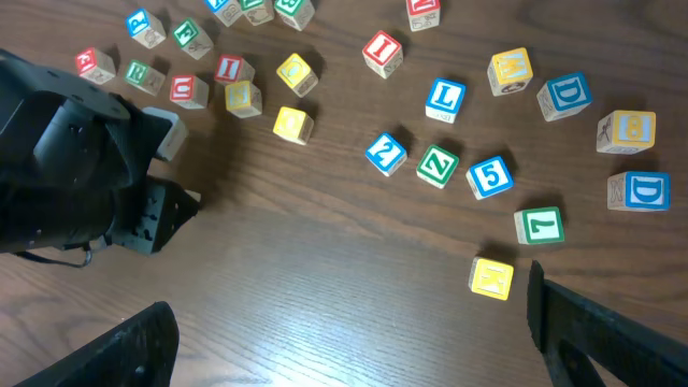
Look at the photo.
Which side of the yellow cube located at (490,272), right or left from the camera's view, can a gripper come in from sideways with no risk of bumping the blue-lettered cube located at (385,154)?
right
Would the yellow cube located at (490,272) sit on the right once the photo is rotated through 180 degrees?
no
Suppose a haze effect is added that grows stronger toward the top of the picture; which of the yellow cube located at (490,272) or the blue-lettered cube located at (385,154) looks hazier?
the blue-lettered cube
If objects were handed over in order from the top of the image to the bottom, which of the blue-lettered cube located at (385,154) or the yellow cube located at (490,272) would be handed over last?
the yellow cube
